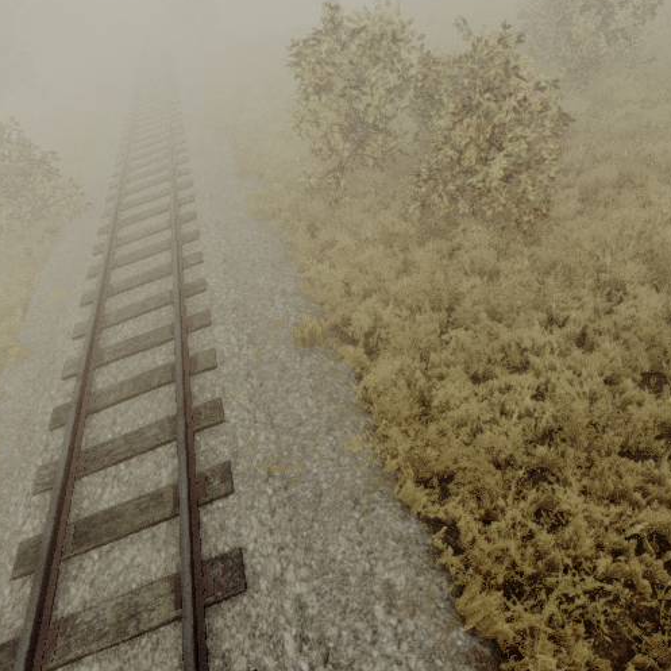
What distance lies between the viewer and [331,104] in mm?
8733

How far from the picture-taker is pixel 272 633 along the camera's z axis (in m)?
3.64

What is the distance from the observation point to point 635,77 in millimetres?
11000

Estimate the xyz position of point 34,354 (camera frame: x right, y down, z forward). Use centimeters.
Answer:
(-548, 36, 783)

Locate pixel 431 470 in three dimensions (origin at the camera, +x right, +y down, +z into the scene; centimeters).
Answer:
(110, 155, 491)

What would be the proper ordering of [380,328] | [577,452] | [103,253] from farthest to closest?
[103,253] > [380,328] > [577,452]

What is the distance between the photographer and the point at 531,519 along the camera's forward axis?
4201mm

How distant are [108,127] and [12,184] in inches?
352

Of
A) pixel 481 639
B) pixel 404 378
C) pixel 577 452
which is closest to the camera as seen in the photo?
pixel 481 639

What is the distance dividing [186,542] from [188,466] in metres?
0.91

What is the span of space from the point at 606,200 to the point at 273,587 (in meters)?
7.80

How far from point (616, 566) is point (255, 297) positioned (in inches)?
238

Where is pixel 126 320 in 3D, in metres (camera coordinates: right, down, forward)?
(-3.70, -0.25, 7.63)

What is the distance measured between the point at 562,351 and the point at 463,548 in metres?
3.01

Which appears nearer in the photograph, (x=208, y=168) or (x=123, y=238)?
(x=123, y=238)

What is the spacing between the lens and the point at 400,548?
409 cm

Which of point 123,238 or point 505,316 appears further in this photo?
point 123,238

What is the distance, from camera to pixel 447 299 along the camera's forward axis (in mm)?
6929

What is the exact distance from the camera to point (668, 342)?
4.96m

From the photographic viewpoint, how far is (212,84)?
850 inches

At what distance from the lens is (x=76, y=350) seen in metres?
7.35
